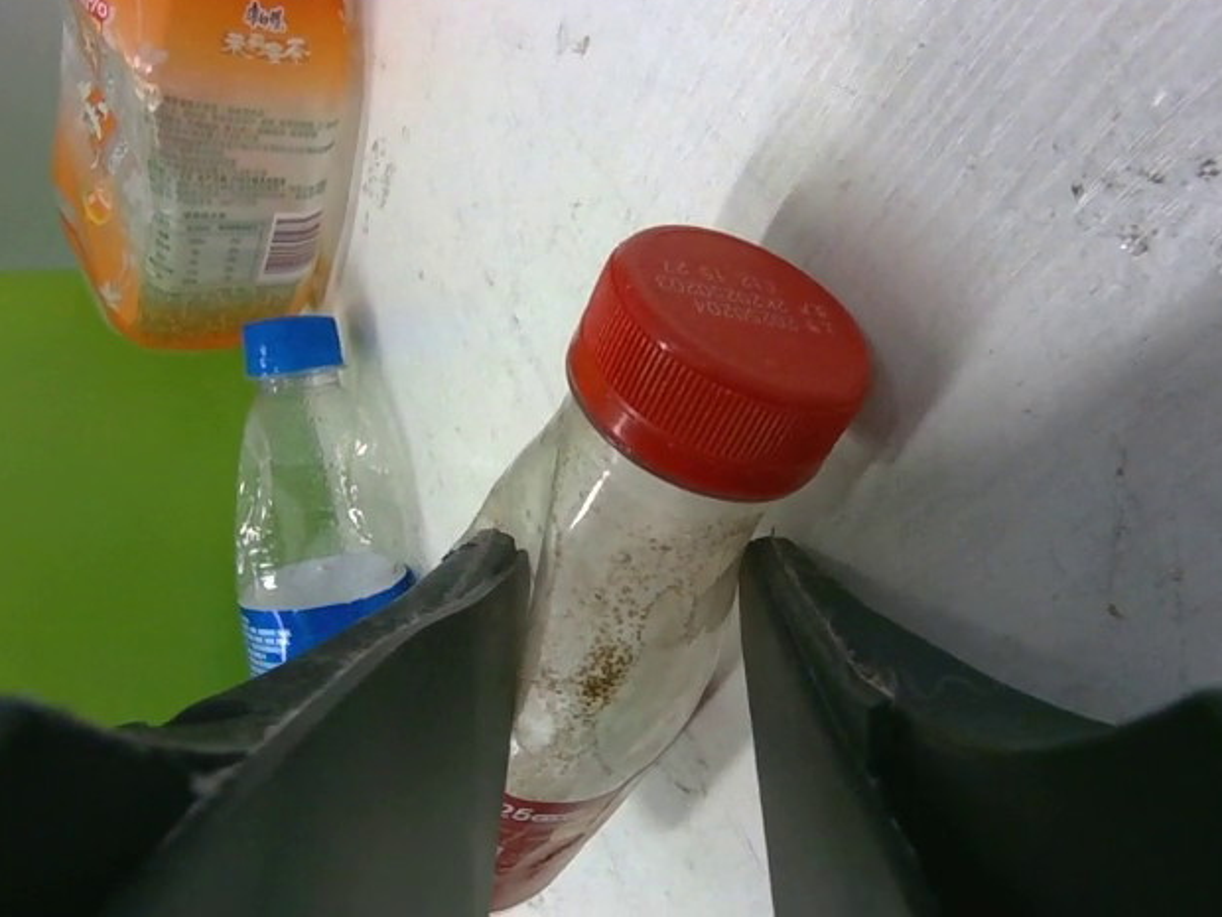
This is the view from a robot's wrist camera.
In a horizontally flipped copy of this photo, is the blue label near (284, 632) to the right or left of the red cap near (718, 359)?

Right.

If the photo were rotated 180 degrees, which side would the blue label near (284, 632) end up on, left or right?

Right.

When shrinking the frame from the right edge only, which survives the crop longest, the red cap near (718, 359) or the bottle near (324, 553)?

The bottle.

